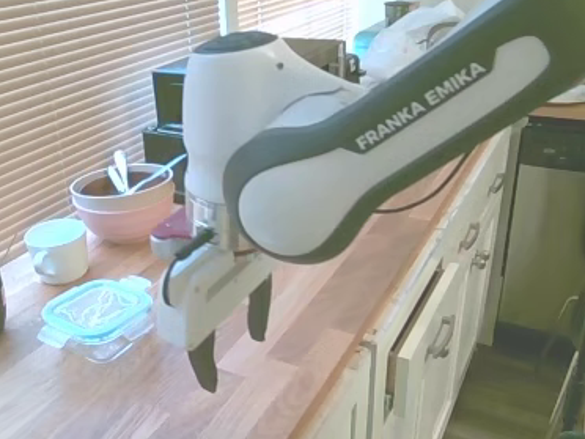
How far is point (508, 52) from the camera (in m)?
0.338
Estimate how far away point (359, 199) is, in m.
0.395
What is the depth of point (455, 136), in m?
0.363
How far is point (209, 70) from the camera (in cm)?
48.0
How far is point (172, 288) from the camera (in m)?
0.528
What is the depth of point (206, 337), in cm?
59.3
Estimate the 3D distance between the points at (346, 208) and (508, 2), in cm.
14.7
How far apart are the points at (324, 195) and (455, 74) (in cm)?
10.4
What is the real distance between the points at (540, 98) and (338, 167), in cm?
11.8
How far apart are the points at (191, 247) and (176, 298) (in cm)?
4.5
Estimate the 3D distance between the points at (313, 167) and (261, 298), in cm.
30.5
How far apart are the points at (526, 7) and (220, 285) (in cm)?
33.9
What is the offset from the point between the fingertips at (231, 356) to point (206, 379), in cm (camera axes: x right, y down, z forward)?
-2.6, 1.7, -3.7
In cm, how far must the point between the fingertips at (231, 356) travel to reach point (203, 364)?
6.2
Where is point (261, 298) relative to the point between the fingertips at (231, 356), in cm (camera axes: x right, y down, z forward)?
3.2, -6.5, -0.6
